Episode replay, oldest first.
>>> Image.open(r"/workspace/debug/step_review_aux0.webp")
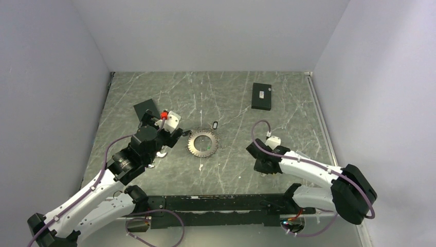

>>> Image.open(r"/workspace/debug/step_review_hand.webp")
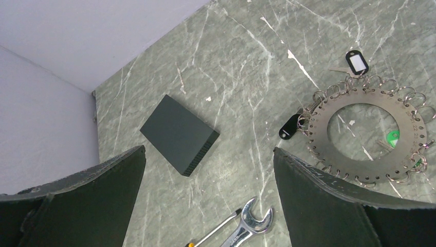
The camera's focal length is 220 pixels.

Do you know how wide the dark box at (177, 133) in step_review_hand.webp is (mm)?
99
